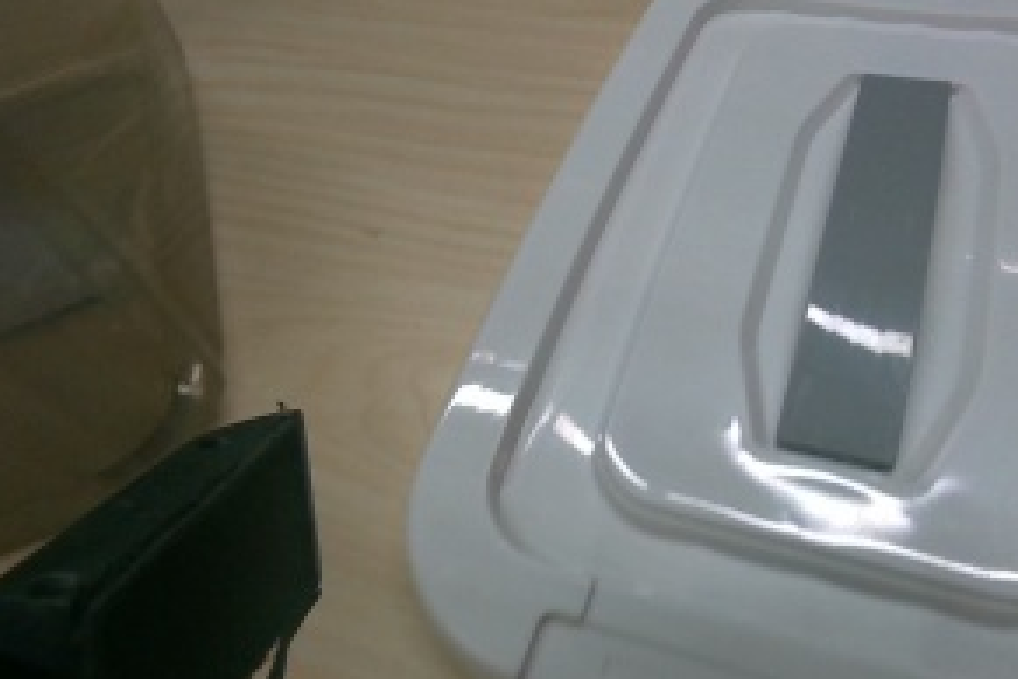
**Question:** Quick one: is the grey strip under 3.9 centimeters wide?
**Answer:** yes

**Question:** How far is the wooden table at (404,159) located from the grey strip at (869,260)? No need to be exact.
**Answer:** 14 centimeters

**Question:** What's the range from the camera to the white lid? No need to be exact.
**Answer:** 17 centimeters

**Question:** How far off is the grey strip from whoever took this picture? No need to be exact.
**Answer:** 19 centimeters

